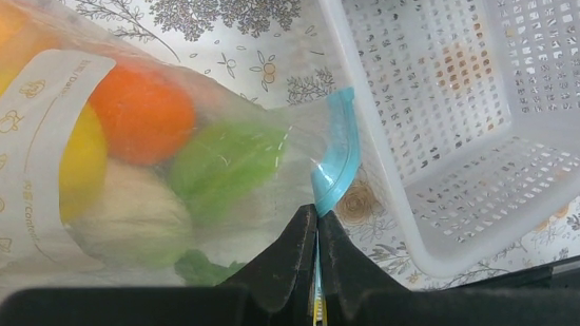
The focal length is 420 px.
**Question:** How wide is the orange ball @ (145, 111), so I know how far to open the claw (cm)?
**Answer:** 6.0cm

